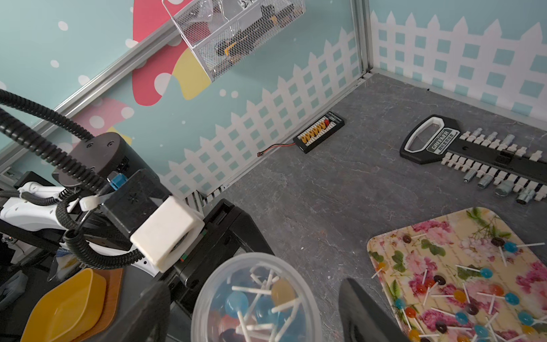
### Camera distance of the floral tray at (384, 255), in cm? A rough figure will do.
46 centimeters from the camera.

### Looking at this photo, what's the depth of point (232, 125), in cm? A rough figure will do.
Approximately 72 centimeters.

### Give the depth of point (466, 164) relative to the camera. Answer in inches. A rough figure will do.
The depth is 19 inches.

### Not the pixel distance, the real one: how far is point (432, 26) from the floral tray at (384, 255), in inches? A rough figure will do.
Looks like 21 inches.

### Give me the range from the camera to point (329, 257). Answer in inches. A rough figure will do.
About 19 inches.

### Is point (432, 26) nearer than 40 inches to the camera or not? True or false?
True

